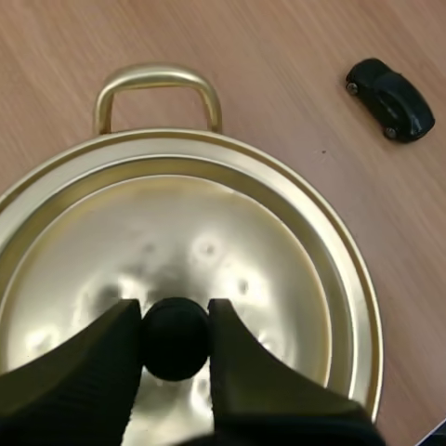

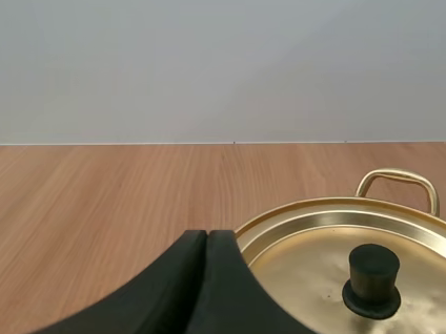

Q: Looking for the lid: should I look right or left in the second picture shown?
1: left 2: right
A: 2: right
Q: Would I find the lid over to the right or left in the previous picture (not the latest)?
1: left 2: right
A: 1: left
